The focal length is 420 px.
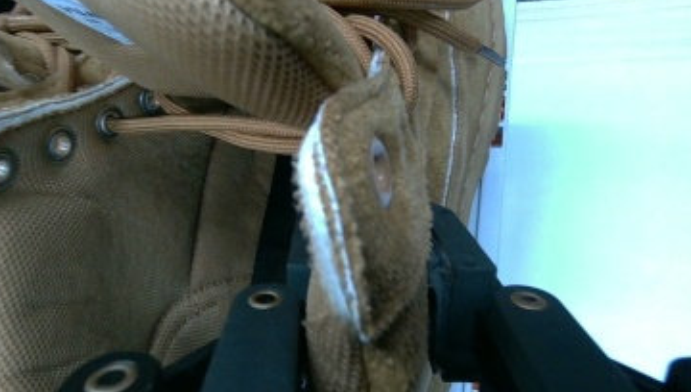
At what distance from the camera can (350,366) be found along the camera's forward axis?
0.202ft

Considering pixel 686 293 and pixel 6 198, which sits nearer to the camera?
pixel 6 198

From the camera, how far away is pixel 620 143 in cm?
32.7

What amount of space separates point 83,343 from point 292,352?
0.064 meters

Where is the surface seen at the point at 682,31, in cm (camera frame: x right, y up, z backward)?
(26.0, 12.6, -33.0)

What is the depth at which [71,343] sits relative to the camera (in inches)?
3.68

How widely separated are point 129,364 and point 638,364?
0.354 meters

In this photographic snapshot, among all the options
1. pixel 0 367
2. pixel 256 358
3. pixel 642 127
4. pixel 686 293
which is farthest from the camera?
pixel 642 127

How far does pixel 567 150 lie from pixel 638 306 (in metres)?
0.126

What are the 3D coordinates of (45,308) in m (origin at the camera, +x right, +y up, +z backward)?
(-0.071, -0.026, -0.095)

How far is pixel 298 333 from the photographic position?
0.217 feet

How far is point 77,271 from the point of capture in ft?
0.343

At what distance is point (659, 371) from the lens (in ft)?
0.969

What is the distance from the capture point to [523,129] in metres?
0.350

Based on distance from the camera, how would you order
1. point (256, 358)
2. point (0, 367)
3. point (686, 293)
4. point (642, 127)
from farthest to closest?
point (642, 127)
point (686, 293)
point (0, 367)
point (256, 358)

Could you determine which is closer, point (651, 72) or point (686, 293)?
point (686, 293)

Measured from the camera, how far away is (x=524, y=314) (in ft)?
0.226

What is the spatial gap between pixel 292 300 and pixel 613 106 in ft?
1.150

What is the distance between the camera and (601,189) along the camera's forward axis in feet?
1.067

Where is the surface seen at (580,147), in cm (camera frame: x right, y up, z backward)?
(18.6, 3.9, -33.5)

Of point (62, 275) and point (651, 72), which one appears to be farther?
point (651, 72)

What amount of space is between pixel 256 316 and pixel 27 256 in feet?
0.201
